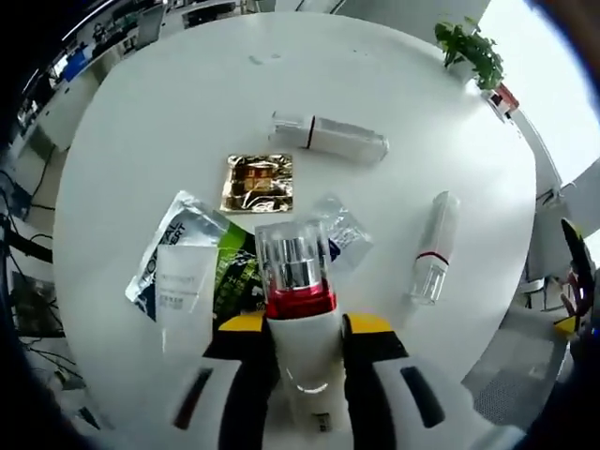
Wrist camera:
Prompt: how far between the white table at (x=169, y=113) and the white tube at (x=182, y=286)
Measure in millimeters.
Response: 235 mm

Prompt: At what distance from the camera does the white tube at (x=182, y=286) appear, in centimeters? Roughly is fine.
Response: 13 cm

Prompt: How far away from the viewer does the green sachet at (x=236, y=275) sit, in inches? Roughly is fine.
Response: 6 in

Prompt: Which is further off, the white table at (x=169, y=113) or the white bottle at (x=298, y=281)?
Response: the white table

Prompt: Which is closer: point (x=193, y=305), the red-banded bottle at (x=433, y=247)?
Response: point (x=193, y=305)

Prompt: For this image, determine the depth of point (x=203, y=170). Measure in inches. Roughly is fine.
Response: 7 in

